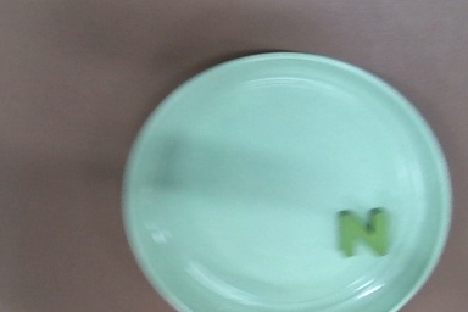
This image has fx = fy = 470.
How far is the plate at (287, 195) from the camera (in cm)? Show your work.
True span ≈ 19.9 cm
Edges: (122, 200), (451, 200)
Span in pixels = 451 − 122 = 329 px
Depth = focal length × true span / span in pixels = 470 × 19.9 / 329 = 28.4 cm
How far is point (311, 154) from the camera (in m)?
0.300
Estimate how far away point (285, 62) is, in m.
0.269
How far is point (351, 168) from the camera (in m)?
0.298
